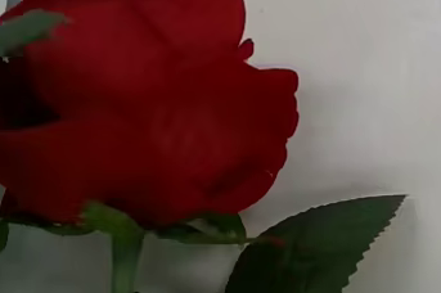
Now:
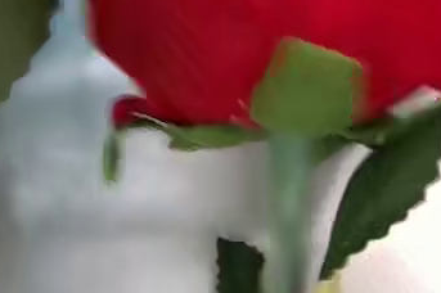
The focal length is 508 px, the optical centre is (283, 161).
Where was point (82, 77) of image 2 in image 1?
hidden
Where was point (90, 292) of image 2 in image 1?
out of view
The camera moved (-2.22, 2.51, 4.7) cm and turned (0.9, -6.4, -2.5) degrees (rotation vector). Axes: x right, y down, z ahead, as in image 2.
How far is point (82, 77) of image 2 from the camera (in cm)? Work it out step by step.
Same point in image 1: hidden, so can't triangulate
Depth by eye: about 13.8 cm
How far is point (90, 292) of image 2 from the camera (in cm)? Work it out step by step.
Same point in image 1: out of view, so can't triangulate
Depth by eye: about 12.5 cm
